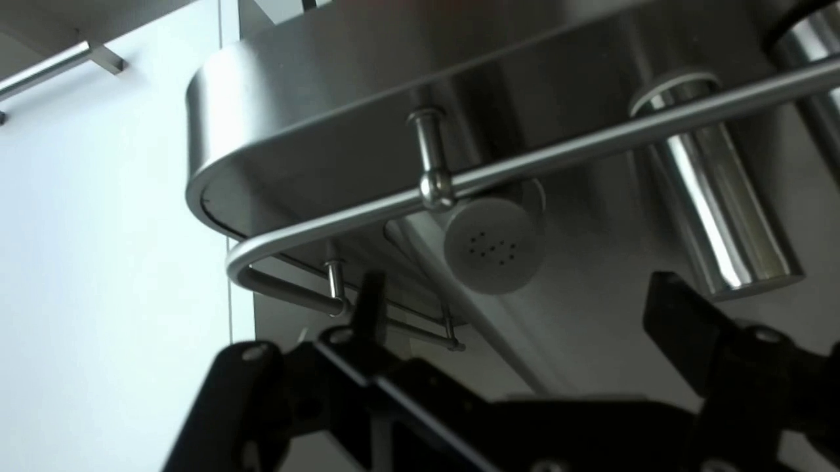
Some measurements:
For a two-finger grasp, how wide is the shaker at (493, 246)?
a. 2.8 inches b. 1.4 inches c. 0.7 inches
b
Can you tell how far the rail at (590, 143) is from the camera?
a. 6.0 inches b. 11.1 inches
a
From where this photo was taken, how far away is the hood at (296, 98)?
a. 3.8 inches b. 12.3 inches c. 6.8 inches d. 21.9 inches
c
Estimate how far from the lens the shaker at (493, 246) is.
a. 6.7 inches b. 4.4 inches
a
